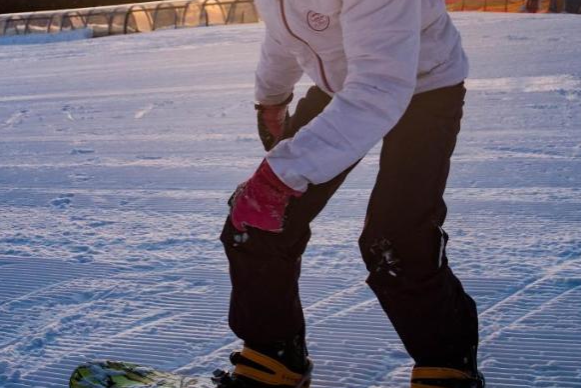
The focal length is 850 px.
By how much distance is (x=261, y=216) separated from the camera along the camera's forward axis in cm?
243

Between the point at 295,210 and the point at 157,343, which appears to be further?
the point at 157,343

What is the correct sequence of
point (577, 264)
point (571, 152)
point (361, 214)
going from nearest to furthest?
point (577, 264), point (361, 214), point (571, 152)

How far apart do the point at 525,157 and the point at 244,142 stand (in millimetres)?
2185

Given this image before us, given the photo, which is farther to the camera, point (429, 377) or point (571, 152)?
point (571, 152)

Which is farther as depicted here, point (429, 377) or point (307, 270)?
point (307, 270)

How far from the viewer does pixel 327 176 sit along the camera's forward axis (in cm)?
237

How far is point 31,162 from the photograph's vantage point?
658cm

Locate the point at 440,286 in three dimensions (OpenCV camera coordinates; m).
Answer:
(0.45, 0.27, 2.66)

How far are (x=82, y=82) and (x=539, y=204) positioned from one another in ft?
23.2

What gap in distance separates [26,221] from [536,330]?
2997 millimetres

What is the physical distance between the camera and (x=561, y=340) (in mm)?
3349

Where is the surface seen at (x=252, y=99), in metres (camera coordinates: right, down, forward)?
(-0.39, -0.96, 8.62)

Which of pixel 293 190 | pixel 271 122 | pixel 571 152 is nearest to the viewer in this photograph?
pixel 293 190

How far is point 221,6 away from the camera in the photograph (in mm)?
22274

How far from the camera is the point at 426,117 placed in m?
2.67

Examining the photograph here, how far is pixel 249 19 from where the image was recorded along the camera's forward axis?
22.1 meters

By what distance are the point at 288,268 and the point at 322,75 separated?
628 mm

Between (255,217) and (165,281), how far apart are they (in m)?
1.68

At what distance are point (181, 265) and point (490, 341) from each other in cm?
156

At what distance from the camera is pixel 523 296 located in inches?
147

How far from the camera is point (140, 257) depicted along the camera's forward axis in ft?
14.2

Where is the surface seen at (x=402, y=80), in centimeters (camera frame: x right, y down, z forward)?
(31, -31, 237)
